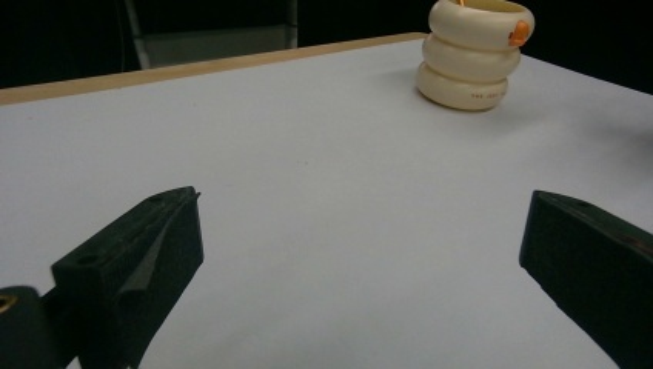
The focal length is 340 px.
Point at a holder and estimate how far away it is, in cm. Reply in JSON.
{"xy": [472, 53], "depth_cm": 32.8}
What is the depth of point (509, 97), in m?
0.411
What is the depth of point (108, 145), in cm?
27.5
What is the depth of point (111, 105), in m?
0.328
